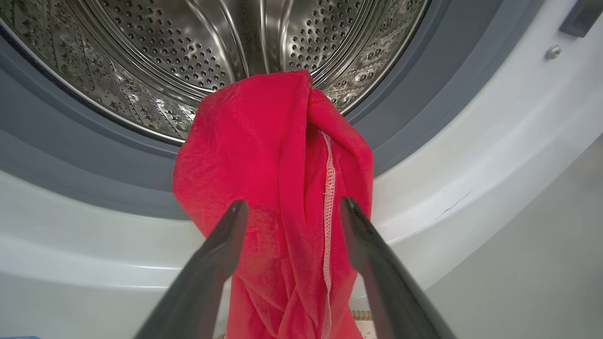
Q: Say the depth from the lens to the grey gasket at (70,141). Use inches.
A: 5.3 in or so.
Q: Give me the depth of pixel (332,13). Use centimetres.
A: About 37.4 cm.
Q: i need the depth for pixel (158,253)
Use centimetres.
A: I'd say 18.2 cm.
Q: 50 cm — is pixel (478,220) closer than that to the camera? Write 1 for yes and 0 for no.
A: 1
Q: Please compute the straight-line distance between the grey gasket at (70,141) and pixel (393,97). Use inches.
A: I get 8.3 in.
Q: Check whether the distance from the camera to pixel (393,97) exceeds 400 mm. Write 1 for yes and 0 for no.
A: 0
